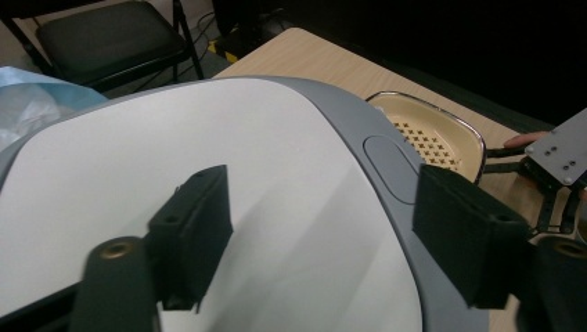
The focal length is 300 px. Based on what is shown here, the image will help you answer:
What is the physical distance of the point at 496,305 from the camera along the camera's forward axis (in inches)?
2.85

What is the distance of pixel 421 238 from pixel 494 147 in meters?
0.483

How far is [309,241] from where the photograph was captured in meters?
0.123

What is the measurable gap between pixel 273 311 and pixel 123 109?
0.127 meters

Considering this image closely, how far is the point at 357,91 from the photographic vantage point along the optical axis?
21.30 inches

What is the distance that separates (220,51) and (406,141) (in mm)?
1542

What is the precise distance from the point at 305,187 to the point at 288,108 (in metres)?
0.049

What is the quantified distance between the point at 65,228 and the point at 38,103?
79mm

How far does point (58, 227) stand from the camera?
11.9 centimetres

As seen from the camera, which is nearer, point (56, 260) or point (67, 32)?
point (56, 260)

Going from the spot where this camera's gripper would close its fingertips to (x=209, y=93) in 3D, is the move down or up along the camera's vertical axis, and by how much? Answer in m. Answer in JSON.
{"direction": "up", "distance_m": 0.048}

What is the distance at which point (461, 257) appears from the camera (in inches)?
3.02

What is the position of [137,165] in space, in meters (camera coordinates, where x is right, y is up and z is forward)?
(-0.075, 0.000, 0.143)

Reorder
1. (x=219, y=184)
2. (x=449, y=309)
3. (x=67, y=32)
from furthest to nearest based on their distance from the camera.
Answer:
(x=67, y=32) → (x=449, y=309) → (x=219, y=184)

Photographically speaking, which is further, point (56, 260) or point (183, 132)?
point (183, 132)

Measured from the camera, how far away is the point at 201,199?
7.7cm

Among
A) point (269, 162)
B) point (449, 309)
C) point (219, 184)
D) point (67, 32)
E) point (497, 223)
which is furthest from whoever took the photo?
point (67, 32)

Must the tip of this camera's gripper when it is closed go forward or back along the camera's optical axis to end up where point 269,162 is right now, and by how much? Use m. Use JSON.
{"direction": "forward", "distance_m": 0.032}

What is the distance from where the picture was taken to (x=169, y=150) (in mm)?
149

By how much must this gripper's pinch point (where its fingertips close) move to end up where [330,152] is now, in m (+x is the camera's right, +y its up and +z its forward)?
(0.008, 0.014, 0.034)

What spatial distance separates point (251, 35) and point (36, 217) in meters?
1.533

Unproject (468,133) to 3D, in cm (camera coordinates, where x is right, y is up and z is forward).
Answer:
(19.3, 3.6, 32.9)

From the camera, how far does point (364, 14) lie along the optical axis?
1258 millimetres

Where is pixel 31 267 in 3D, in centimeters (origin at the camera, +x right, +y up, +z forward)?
(-9.2, -3.6, 10.5)

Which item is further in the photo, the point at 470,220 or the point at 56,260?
the point at 56,260

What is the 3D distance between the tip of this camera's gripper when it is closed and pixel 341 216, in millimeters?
24

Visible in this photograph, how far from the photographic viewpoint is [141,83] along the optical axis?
143.4cm
